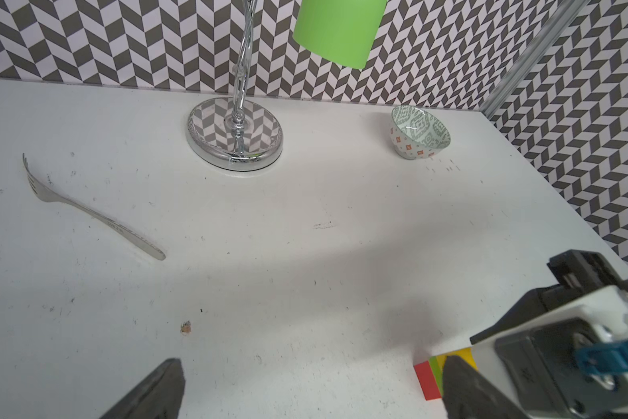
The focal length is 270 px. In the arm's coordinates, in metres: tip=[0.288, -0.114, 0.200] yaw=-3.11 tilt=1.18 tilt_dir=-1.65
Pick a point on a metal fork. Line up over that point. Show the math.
Metal fork: pixel (43, 192)
Going straight down, the gripper lands at: (244, 412)
Error right in the image ≈ -0.237 m
Error up in the image ≈ 0.177 m
Image right, in the arm's axes = (cos(yaw), sin(yaw)) = (cos(-3.11), sin(-3.11)) = (-1.000, -0.032)
Image up, in the arm's axes = (-sin(yaw), cos(yaw)) = (0.032, -1.000)
Move = error right * image right + error up * image up = -0.237 * (-1.000, -0.032) + 0.177 * (0.032, -1.000) = (0.243, -0.169) m
Goal = tip + move = (0.288, -0.114) + (0.243, -0.169) = (0.531, -0.283) m
Distance to move = sqrt(0.243^2 + (-0.169)^2) = 0.296 m
Lined up to begin with (within 0.02 m)? 0.296 >= 0.02, so no
